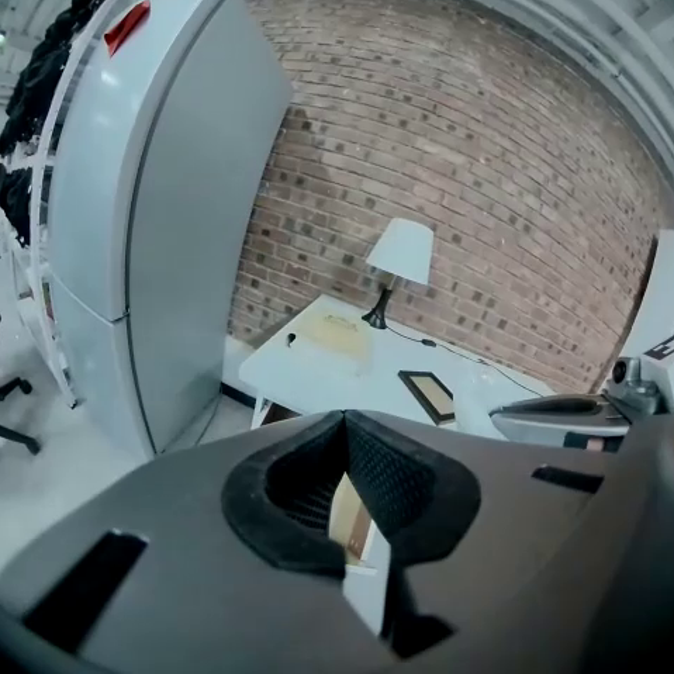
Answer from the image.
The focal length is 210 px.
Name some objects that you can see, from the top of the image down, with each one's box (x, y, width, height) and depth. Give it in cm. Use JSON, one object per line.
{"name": "white table lamp", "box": [362, 218, 71, 111], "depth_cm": 60.1}
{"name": "small black object", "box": [362, 287, 29, 42], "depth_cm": 73.1}
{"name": "yellow paper sheet", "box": [297, 311, 73, 52], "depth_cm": 47.0}
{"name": "small black object", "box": [398, 370, 56, 55], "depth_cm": 36.0}

